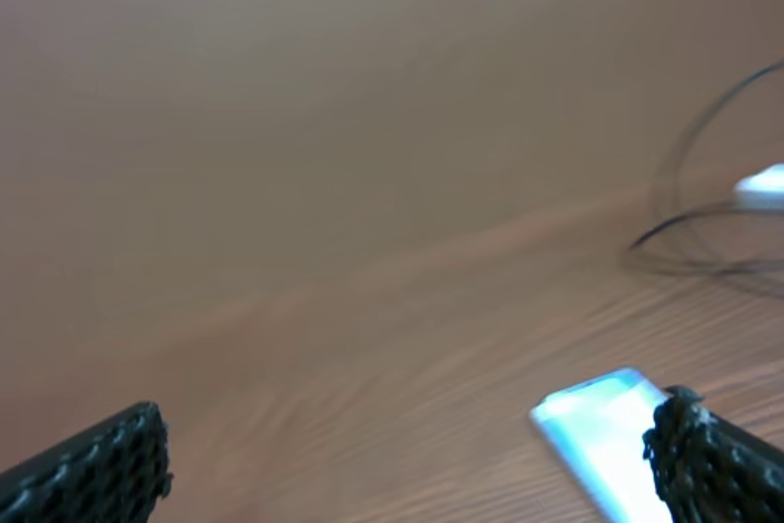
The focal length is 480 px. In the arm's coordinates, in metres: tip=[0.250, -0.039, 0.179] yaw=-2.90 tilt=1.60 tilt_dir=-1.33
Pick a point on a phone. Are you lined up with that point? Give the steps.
Phone: pixel (594, 418)
Going straight down, the gripper lands: below the picture
Offset right in the picture ≈ 0.101 m
Offset up in the picture ≈ 0.172 m
Picture right, in the arm's axes = (cos(yaw), sin(yaw)) = (cos(-2.90), sin(-2.90)) = (-0.971, -0.239)
Picture up, in the arm's axes = (-sin(yaw), cos(yaw)) = (0.239, -0.971)
Move = offset right × picture right + offset up × picture up = 0.101 × (-0.971, -0.239) + 0.172 × (0.239, -0.971) = (-0.057, -0.191) m
Goal = tip + move = (0.250, -0.039) + (-0.057, -0.191) = (0.193, -0.230) m
Distance to move = √((-0.057)² + (-0.191)²) = 0.199 m
Lined up (within 0.02 m)? 0.199 ≥ 0.02, so no
